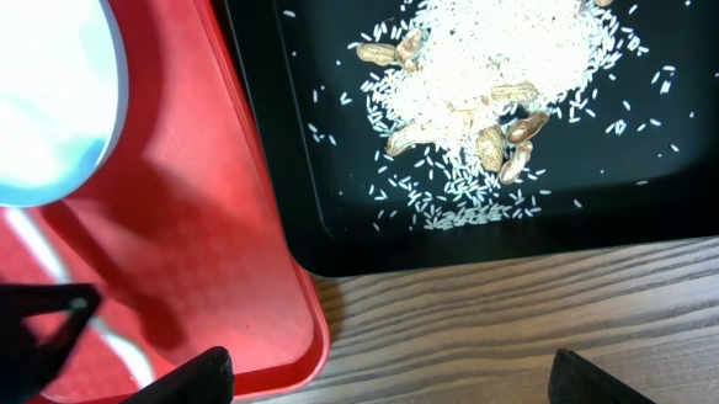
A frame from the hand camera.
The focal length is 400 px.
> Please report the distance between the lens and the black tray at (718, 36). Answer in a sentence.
It's roughly 20.5 cm from the lens.
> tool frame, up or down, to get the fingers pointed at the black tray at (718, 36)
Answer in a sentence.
In the gripper's own frame, the vertical direction toward the black tray at (718, 36) is up.
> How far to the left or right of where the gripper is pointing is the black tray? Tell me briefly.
Roughly 16.9 cm to the right for the black tray.
